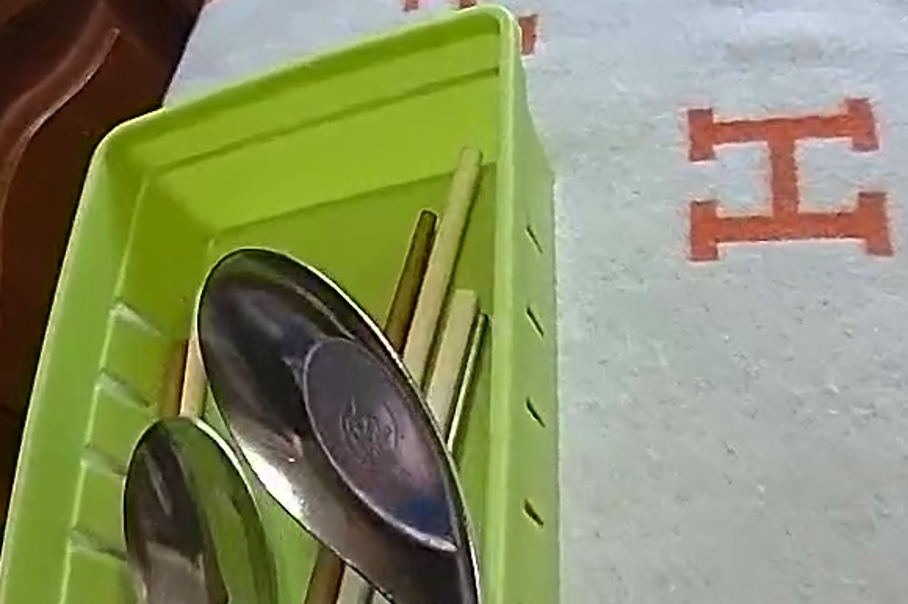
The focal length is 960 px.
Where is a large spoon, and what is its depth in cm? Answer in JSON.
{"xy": [331, 421], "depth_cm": 14.0}
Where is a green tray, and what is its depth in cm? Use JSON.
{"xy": [321, 160], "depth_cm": 24.2}
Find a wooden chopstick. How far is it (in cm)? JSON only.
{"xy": [426, 224], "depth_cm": 23.2}
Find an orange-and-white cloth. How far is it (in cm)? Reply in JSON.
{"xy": [800, 564], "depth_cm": 17.6}
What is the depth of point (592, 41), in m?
0.247
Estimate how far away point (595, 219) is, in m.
0.224
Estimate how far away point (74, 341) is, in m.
0.220
